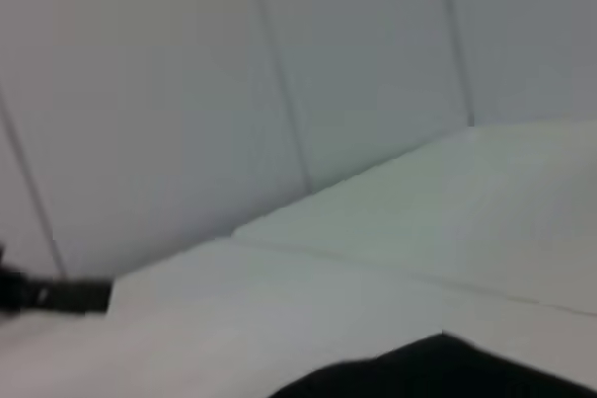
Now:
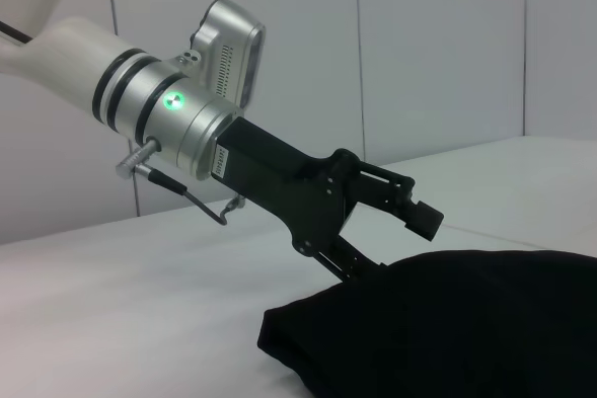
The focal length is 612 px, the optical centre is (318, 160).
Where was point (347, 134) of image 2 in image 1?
[275, 175]
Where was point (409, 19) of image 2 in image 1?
[316, 43]
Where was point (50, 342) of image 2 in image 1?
out of view
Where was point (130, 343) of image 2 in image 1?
out of view
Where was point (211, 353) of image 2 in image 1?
out of view
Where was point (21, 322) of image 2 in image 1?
out of view
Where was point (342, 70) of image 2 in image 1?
[255, 112]
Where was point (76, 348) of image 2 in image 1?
out of view
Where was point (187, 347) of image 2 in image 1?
out of view
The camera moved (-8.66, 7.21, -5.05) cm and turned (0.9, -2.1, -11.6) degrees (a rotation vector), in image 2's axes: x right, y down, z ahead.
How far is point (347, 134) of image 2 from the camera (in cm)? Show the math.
Match in image 1: (275, 175)
Lens distortion: small
With the camera's turn undone = (275, 175) rotated by (-0.9, 2.1, 11.6) degrees = (294, 178)
Parallax in x = 294 - 347 = -53 px
Pixels from centre = 294 - 318 = -24 px
Depth = (focal length * move right - pixels from centre * move ahead) / parallax = (612 * (-8.66) - (-24) * (-5.05)) / (-53) = (-5299.92 - 121.2) / (-53) = -5421.12 / (-53) = 102.3 cm
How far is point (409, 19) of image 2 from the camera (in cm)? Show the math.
Match in image 1: (316, 43)
Lens distortion: small
With the camera's turn undone = (316, 43) rotated by (-0.9, 2.1, 11.6) degrees = (361, 57)
Parallax in x = 361 - 409 = -48 px
Pixels from centre = 361 - 318 = 43 px
Depth = (focal length * move right - pixels from centre * move ahead) / parallax = (612 * (-8.66) - 43 * (-5.05)) / (-48) = (-5299.92 - (-217.15)) / (-48) = -5082.77 / (-48) = 105.9 cm
